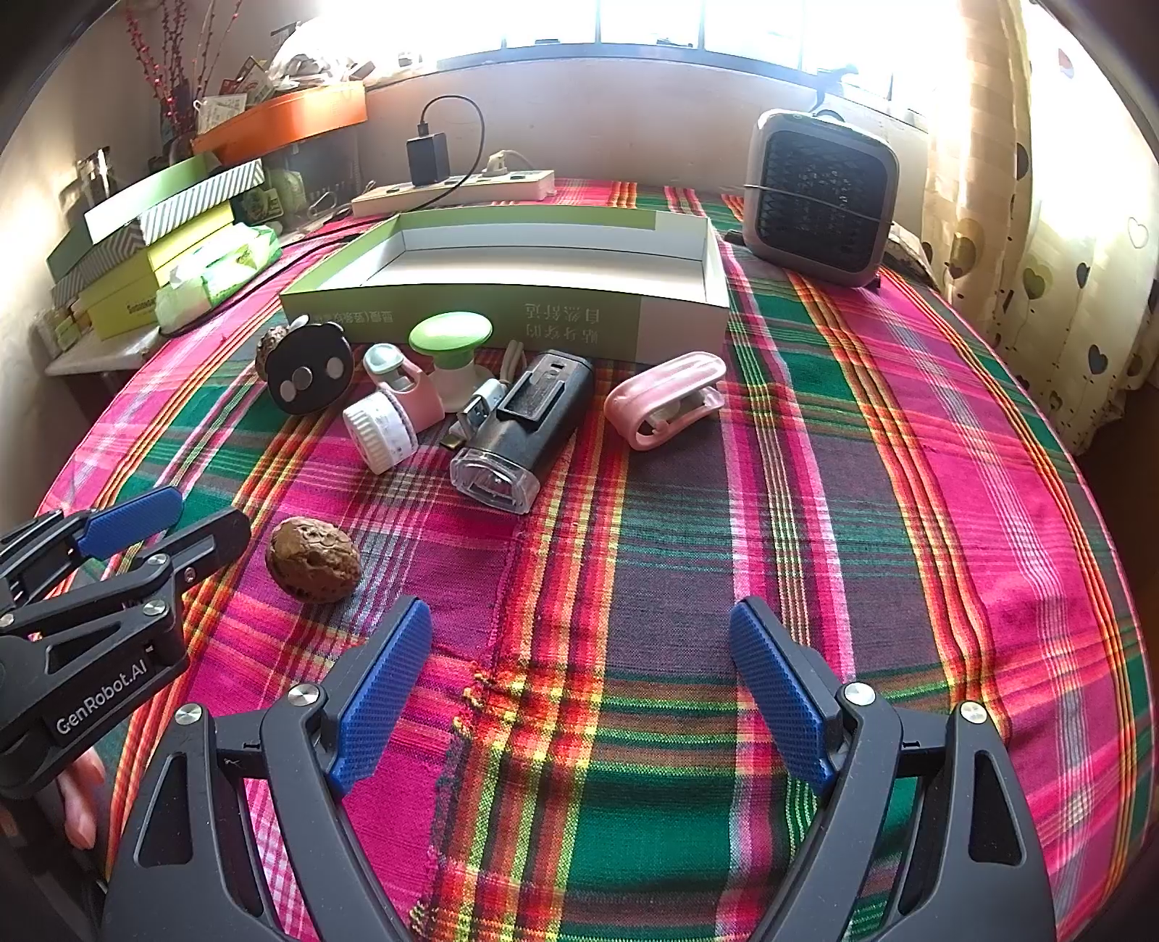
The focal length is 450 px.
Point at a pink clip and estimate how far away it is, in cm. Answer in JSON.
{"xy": [674, 393], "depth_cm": 14.8}
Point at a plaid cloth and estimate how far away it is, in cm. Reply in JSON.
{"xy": [581, 773], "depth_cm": 9.1}
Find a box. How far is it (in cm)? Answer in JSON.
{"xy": [625, 299], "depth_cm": 17.1}
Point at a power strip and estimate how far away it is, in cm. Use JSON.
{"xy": [521, 185], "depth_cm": 40.4}
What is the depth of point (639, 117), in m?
0.444
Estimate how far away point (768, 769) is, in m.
0.088
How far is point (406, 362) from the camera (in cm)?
16.8
